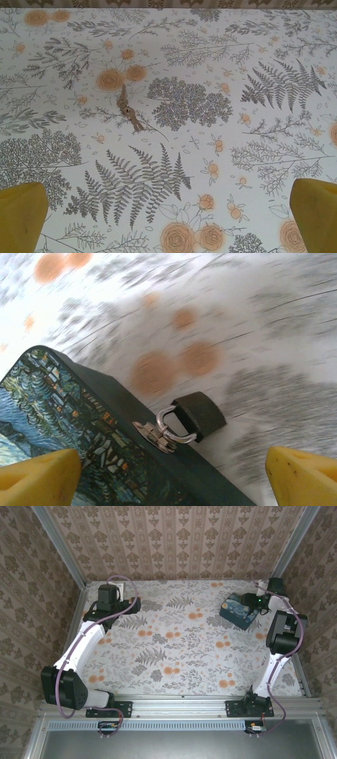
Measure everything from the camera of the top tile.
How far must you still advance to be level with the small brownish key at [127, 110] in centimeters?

Approx. 24.8 cm.

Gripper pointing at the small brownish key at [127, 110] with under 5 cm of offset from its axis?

No.

